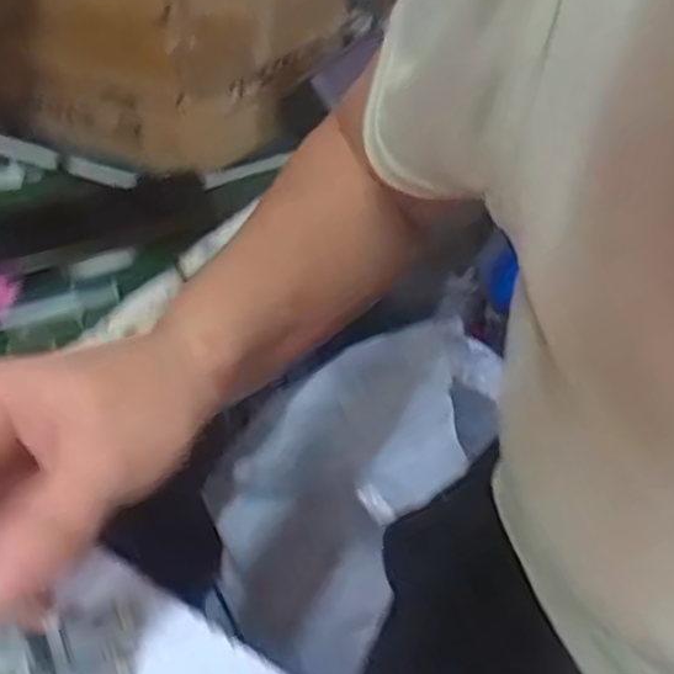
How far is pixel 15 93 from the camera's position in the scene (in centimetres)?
65.4

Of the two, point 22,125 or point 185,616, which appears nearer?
point 185,616

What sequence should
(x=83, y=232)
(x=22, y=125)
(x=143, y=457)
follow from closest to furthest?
1. (x=143, y=457)
2. (x=83, y=232)
3. (x=22, y=125)

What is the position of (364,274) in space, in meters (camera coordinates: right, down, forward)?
(0.014, -0.033, 0.400)

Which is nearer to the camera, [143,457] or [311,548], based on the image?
[143,457]

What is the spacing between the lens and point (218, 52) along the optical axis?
599 mm

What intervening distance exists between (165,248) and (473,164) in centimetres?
29.4

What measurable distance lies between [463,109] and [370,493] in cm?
47.0

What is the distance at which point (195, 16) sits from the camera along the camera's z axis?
560 millimetres

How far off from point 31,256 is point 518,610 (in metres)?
0.379

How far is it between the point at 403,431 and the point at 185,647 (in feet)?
1.327

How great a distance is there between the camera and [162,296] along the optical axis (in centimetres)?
49.7

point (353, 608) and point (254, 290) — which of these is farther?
point (353, 608)

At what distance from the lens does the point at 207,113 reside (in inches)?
23.85

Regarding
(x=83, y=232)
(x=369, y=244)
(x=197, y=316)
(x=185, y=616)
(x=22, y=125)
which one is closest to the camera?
(x=197, y=316)

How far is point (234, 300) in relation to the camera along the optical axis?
32.3cm

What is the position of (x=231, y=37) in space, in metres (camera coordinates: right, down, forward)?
(-0.084, -0.237, 0.607)

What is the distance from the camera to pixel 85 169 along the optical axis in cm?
61.4

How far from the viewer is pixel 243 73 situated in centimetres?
63.7

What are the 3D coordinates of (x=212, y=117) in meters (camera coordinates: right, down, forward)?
(-0.099, -0.175, 0.611)

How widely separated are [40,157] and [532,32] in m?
0.480

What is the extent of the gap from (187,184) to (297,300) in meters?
0.287

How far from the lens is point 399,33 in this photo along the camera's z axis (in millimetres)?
325
